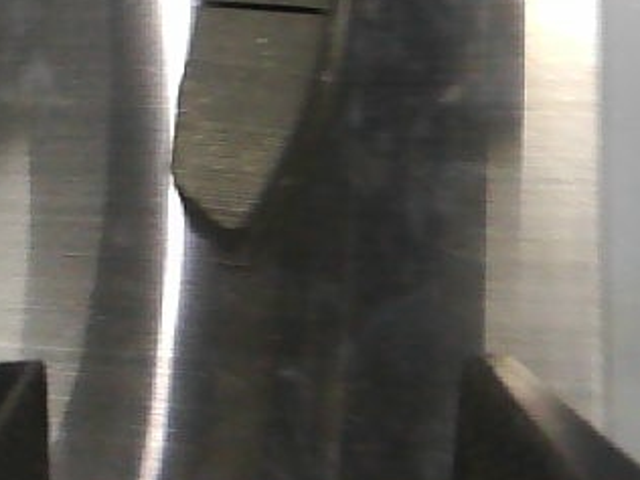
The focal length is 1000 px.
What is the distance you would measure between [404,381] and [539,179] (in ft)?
0.180

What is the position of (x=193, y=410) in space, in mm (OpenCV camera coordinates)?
(-30, 41, 242)

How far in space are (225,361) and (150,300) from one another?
0.94 inches

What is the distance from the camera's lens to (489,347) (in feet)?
0.747

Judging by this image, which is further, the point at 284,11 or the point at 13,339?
the point at 13,339

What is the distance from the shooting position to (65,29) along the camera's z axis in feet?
0.824

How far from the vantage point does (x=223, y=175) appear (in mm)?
226

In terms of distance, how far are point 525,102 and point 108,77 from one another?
0.334 feet

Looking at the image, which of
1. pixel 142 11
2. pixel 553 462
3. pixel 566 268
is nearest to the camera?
pixel 553 462

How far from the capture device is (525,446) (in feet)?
0.321

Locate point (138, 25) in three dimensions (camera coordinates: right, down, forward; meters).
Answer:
(-0.045, -0.054, 0.247)

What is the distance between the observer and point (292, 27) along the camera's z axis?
226 millimetres

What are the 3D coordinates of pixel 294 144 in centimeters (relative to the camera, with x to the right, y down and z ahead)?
(-0.6, -2.2, 22.6)

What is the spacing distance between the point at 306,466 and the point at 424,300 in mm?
47

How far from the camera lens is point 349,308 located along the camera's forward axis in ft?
0.769

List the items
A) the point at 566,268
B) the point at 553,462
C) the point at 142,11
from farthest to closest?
the point at 142,11 → the point at 566,268 → the point at 553,462

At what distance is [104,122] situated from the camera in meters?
0.248

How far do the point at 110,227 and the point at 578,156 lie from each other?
0.112m

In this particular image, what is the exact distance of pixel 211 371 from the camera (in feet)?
0.790

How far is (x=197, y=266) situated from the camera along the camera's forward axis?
242mm

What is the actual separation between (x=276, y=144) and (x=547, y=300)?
0.226 feet

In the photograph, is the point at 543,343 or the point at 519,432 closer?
the point at 519,432

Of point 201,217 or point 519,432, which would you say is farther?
point 201,217
